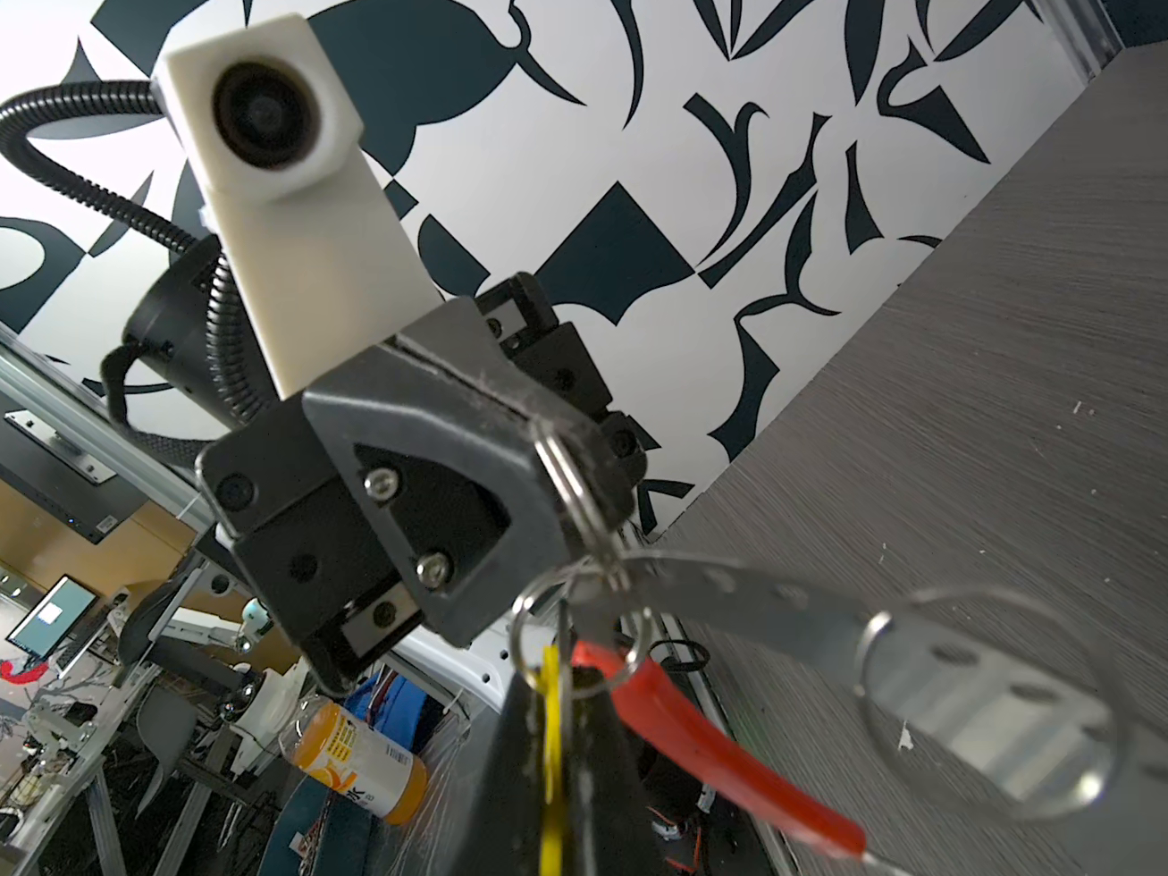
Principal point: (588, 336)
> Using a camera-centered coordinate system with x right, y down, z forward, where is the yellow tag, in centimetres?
(-0.1, 4.3, 9.1)
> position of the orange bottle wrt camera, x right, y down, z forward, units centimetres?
(-24.4, 39.6, 65.0)
